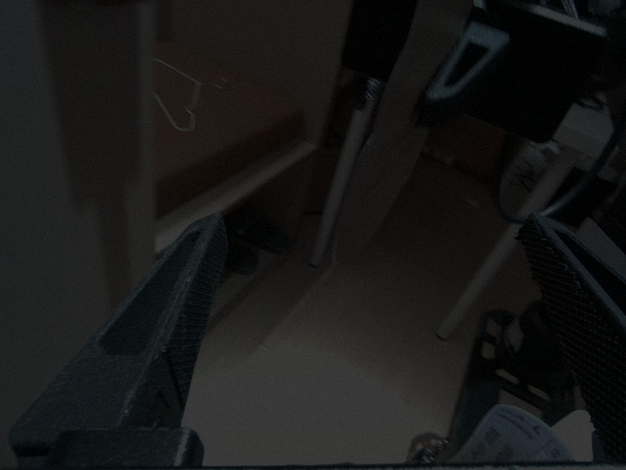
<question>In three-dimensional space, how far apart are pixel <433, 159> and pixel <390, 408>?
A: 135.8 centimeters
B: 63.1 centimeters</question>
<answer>A: 135.8 centimeters</answer>
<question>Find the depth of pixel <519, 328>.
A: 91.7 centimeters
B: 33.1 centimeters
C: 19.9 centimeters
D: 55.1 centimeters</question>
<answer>D: 55.1 centimeters</answer>
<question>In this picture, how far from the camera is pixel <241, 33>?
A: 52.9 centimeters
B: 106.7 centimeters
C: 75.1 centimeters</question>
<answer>B: 106.7 centimeters</answer>
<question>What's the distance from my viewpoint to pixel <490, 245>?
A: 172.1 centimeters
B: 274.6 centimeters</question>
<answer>A: 172.1 centimeters</answer>
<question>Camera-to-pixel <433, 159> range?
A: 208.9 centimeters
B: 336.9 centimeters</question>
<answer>A: 208.9 centimeters</answer>
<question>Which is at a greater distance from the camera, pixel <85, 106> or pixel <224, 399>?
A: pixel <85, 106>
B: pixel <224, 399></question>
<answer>B: pixel <224, 399></answer>
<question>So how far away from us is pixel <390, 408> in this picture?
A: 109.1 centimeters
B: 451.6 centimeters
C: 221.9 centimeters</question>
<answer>A: 109.1 centimeters</answer>
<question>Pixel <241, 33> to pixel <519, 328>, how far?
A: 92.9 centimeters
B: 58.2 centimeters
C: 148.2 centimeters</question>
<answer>A: 92.9 centimeters</answer>
